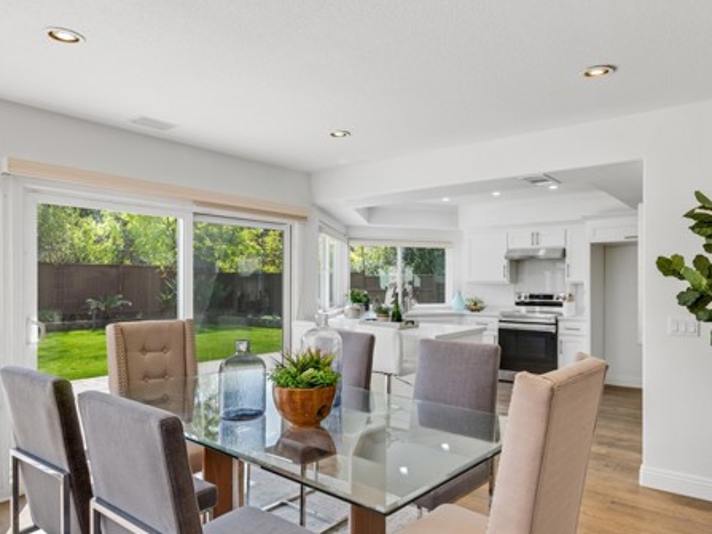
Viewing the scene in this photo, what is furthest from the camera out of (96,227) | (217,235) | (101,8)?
(217,235)

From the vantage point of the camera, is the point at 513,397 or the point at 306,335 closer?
the point at 513,397

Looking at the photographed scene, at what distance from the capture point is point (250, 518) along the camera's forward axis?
1.72 m

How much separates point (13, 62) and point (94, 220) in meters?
1.28

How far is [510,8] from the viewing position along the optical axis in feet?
6.69

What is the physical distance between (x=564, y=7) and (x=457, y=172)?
6.97 feet

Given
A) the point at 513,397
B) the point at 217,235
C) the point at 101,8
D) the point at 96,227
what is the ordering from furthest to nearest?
the point at 217,235 → the point at 96,227 → the point at 101,8 → the point at 513,397

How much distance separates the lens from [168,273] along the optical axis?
165 inches

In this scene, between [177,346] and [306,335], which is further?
[177,346]

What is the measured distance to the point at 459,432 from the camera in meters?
2.09

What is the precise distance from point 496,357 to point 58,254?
2.92 meters

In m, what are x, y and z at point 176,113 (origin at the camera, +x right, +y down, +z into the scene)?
(-1.15, -0.98, 3.44)

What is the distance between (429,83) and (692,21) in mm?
1233

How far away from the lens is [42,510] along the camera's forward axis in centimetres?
188

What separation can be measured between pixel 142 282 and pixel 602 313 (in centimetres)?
519

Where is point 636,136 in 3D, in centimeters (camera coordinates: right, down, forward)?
(180, -84, 325)

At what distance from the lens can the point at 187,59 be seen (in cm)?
260

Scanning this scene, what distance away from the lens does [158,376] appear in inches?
120

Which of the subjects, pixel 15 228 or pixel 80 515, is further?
pixel 15 228

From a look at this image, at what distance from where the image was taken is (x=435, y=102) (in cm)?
313

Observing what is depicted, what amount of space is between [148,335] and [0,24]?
1.63m

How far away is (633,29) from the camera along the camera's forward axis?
217 centimetres

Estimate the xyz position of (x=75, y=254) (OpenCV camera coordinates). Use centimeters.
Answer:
(-191, -8, 365)
